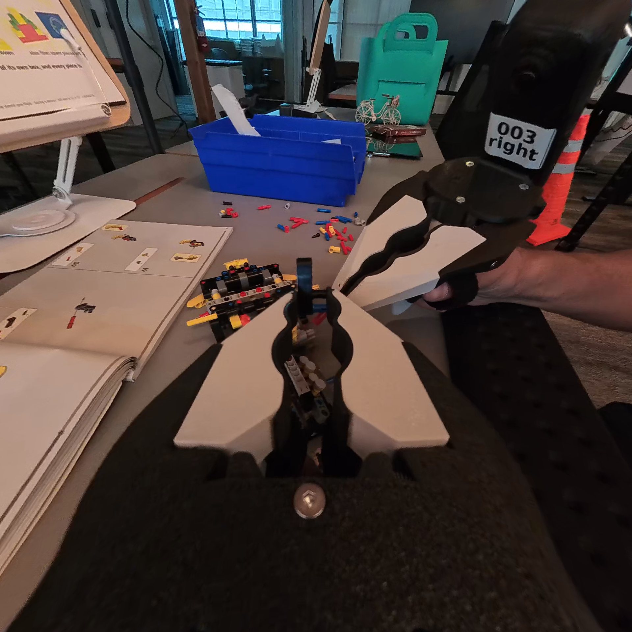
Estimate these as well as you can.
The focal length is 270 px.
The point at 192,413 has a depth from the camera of 0.07 metres.
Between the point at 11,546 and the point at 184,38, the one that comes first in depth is the point at 11,546.
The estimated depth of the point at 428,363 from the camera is 0.09 metres.
